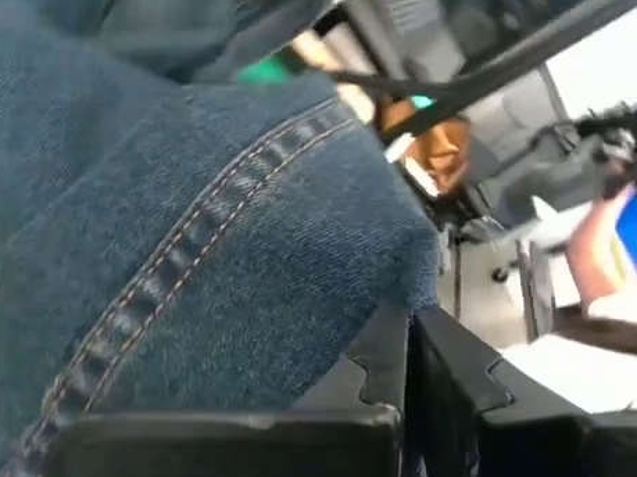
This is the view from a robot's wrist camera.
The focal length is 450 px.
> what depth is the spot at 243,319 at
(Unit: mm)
114 mm.
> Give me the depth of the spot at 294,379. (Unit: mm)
109 mm.
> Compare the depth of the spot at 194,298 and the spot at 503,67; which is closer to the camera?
The spot at 194,298.
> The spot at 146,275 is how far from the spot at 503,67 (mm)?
773 mm.
